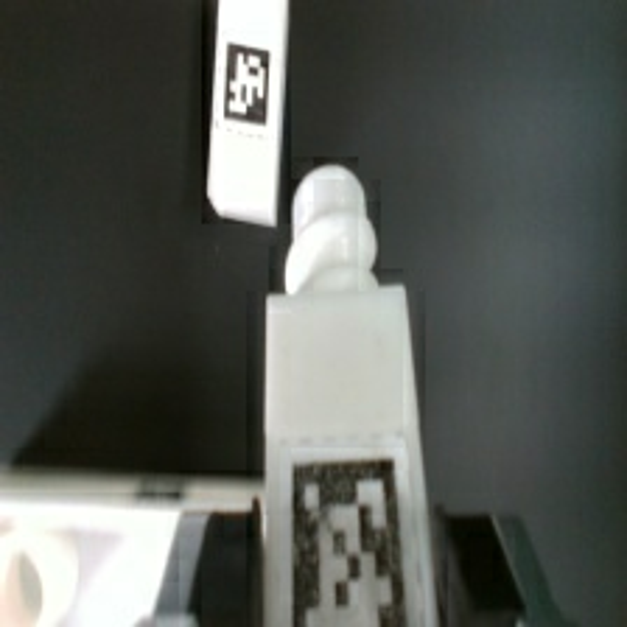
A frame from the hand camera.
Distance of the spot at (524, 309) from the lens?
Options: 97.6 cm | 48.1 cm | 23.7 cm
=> 23.7 cm
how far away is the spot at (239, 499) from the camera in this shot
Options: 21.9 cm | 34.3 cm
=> 21.9 cm
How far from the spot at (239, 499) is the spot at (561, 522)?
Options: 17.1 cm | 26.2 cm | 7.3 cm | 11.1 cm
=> 17.1 cm
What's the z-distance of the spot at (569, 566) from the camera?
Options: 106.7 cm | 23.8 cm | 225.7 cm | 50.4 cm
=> 23.8 cm
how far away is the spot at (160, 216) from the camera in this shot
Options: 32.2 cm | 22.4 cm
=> 22.4 cm
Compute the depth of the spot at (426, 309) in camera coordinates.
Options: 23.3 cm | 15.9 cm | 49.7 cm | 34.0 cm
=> 23.3 cm
